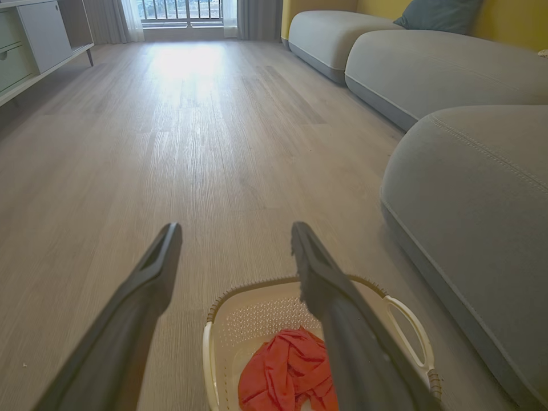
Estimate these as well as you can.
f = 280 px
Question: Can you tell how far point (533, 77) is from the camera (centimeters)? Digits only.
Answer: 83.8

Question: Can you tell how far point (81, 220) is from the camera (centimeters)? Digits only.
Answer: 77.0

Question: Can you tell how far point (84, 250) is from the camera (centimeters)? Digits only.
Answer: 68.5

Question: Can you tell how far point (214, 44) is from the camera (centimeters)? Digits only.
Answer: 291.7

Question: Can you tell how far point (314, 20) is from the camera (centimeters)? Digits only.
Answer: 208.9

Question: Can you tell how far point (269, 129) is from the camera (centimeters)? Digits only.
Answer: 130.8

